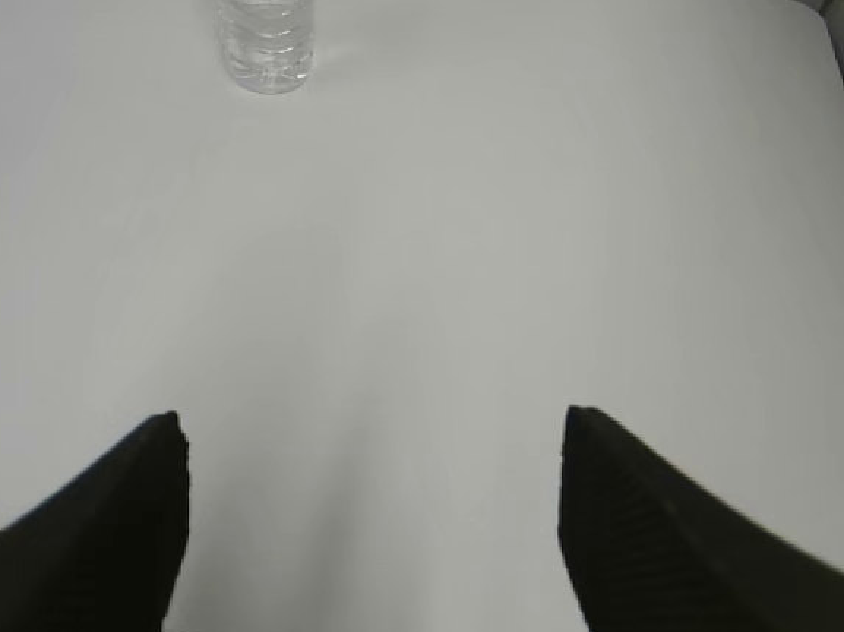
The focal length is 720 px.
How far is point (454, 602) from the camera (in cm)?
31.9
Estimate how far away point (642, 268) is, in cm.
43.9
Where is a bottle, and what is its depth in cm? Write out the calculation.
Pixel: (266, 21)
Endpoints: (223, 39), (313, 39)
Size in pixels = 313 - 223 = 90 px
True size ≈ 5.9 cm
Depth = focal length · true size / size in pixels = 720 · 5.9 / 90 = 47.2 cm
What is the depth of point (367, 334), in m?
0.392
